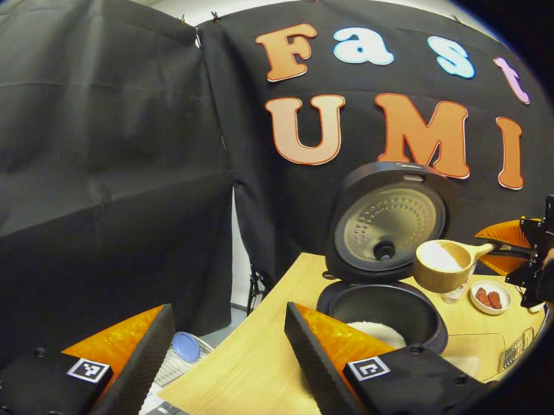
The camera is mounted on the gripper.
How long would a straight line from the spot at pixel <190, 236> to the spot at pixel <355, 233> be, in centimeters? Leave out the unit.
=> 63.9
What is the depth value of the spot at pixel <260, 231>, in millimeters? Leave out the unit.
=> 1148
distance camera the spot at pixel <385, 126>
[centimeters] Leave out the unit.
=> 72.8
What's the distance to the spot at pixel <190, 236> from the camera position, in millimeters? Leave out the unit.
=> 831
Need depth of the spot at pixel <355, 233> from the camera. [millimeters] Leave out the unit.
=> 398
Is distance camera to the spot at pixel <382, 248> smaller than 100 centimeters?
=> Yes
